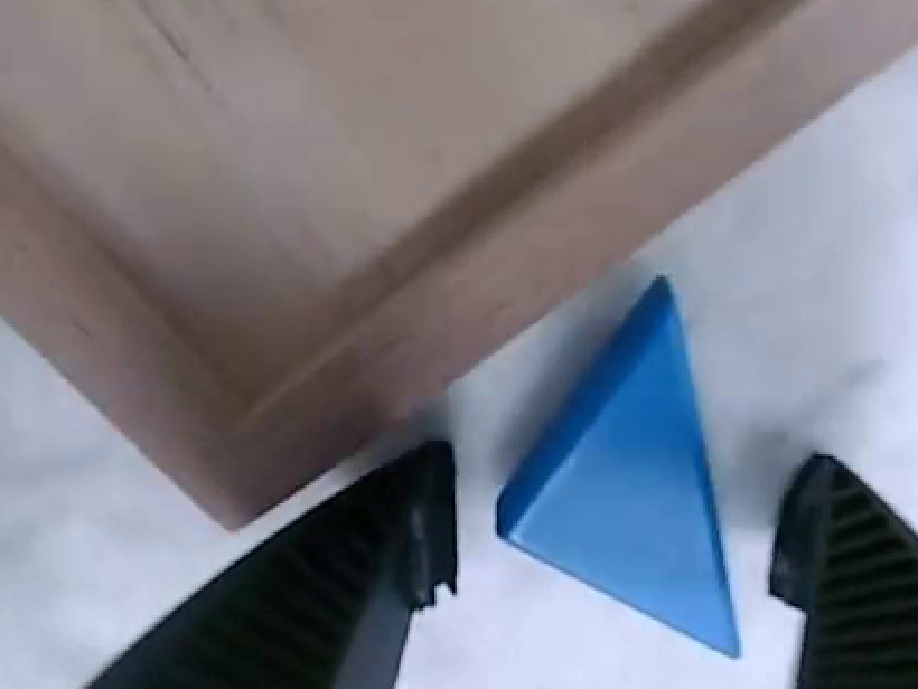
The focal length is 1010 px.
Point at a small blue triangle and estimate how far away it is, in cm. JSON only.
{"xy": [634, 488], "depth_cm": 11.7}
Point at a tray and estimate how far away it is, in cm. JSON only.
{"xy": [325, 81], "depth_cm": 10.7}
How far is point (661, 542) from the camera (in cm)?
11.9
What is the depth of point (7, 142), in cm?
10.6
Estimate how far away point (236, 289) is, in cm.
11.3
